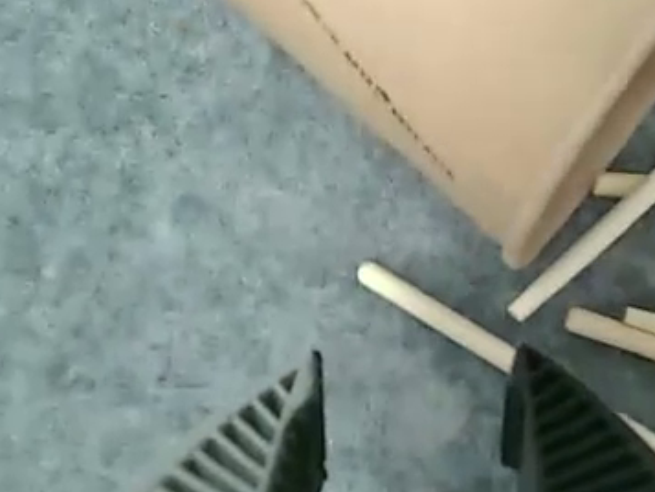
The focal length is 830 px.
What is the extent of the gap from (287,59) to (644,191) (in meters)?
0.086

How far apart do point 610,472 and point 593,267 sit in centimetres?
7.9

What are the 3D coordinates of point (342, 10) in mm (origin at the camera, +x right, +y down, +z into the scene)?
(3, -42, 149)

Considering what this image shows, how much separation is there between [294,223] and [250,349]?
0.097 ft

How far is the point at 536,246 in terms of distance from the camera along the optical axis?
169mm

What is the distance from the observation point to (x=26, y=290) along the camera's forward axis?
0.190 meters

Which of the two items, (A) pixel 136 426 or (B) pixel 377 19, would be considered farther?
(A) pixel 136 426

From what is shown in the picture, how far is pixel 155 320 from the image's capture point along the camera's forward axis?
186 mm

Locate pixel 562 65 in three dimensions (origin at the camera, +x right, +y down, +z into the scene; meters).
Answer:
(0.036, -0.028, 0.125)

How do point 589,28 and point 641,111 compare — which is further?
point 641,111

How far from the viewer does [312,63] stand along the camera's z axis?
16.4cm

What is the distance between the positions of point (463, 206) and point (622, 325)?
46mm

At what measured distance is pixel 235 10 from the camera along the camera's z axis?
0.651 ft

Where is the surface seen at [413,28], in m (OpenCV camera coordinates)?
(0.015, -0.037, 0.140)

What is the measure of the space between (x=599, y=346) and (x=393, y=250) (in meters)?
0.049

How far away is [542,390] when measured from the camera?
121 mm

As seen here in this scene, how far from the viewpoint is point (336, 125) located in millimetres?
189

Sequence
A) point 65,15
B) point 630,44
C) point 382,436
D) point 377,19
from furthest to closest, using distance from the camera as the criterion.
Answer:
1. point 65,15
2. point 382,436
3. point 377,19
4. point 630,44

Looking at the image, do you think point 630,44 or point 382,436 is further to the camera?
point 382,436

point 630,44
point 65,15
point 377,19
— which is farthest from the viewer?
point 65,15

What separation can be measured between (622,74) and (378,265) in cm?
7.6

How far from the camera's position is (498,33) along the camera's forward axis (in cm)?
13.1

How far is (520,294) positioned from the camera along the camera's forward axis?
17.5cm
